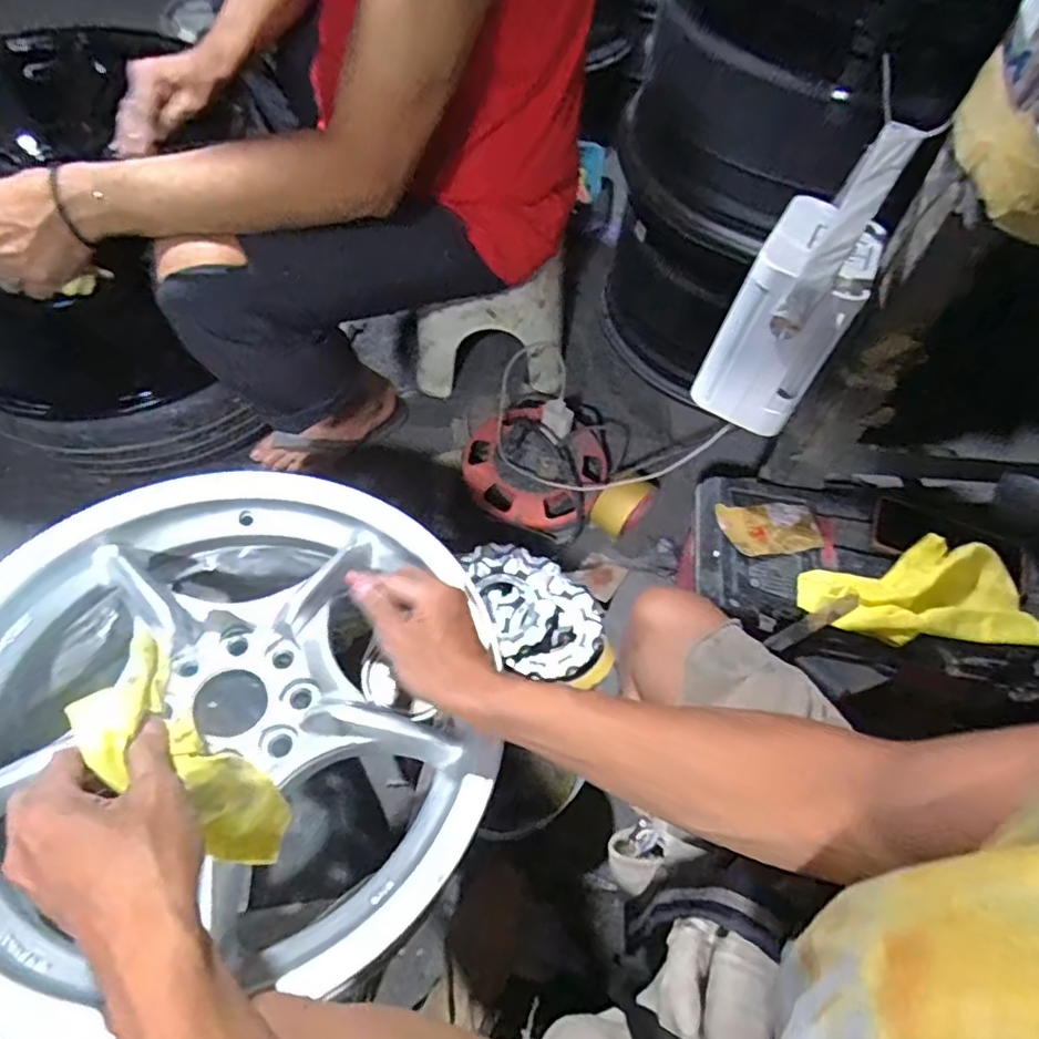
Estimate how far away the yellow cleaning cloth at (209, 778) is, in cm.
39.0
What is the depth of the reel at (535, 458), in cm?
92.0
